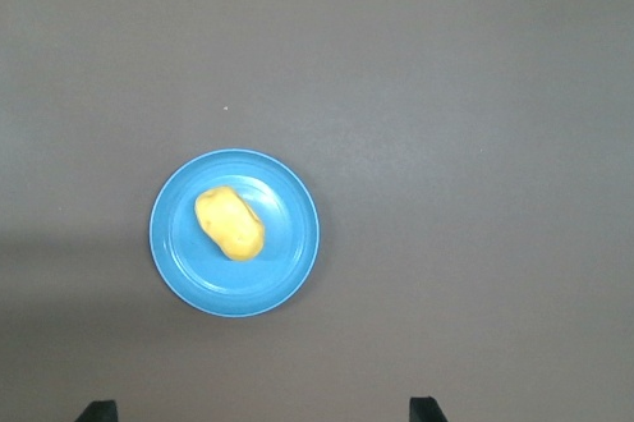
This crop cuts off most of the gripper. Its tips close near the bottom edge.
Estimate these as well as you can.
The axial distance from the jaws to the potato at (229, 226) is 0.384 metres.
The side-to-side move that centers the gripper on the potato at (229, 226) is 0.060 metres left.
